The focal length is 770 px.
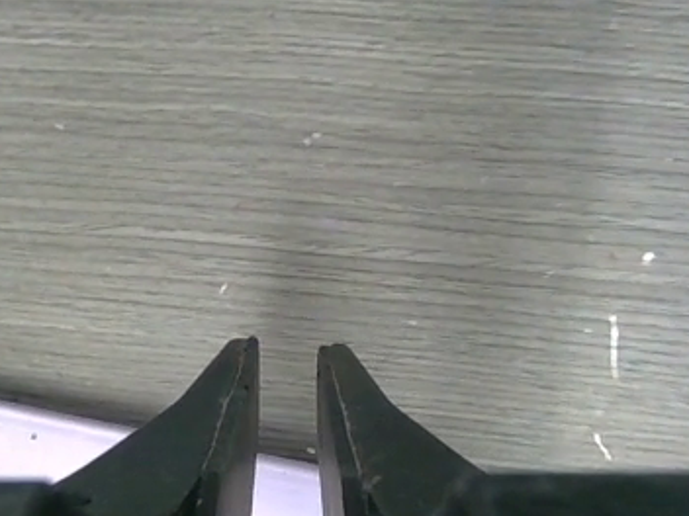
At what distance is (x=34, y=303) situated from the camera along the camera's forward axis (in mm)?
217

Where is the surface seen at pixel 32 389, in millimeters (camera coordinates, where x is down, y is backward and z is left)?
(38, -218, 91)

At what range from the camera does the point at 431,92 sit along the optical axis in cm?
20.7

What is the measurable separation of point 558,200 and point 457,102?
3.7 centimetres

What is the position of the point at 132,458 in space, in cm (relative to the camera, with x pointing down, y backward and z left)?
(2.3, -8.7, 2.4)

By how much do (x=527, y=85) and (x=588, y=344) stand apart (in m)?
0.070

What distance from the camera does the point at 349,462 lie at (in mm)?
89

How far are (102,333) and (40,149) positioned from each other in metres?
0.056

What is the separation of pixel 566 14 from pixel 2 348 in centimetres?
18.2

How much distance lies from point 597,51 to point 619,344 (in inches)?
3.02

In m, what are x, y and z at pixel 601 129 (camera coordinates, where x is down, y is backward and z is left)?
(-0.033, -0.204, -0.067)

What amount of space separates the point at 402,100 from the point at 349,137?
0.056 feet

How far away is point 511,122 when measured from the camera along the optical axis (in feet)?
0.675

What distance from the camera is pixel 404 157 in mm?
208

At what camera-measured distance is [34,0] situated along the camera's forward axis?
8.43 inches

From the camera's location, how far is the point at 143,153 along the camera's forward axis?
0.700ft

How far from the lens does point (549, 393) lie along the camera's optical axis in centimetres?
20.7

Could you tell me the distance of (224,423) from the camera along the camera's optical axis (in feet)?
0.327
